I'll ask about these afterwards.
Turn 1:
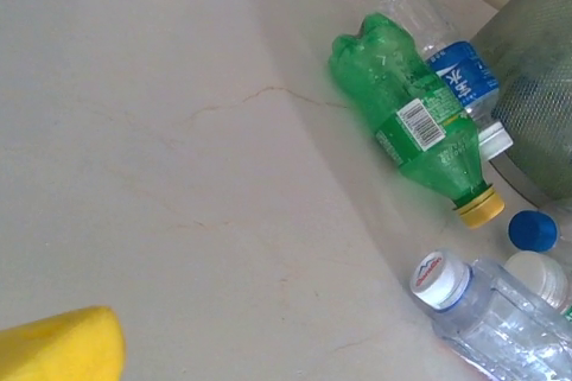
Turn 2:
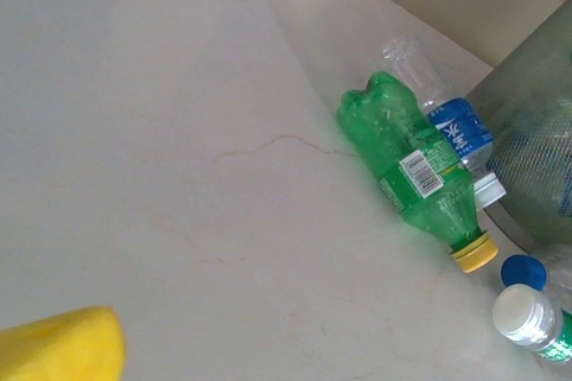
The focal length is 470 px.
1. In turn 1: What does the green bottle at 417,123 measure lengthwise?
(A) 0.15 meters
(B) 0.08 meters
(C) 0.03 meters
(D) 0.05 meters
A
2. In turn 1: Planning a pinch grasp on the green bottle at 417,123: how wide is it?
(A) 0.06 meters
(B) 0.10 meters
A
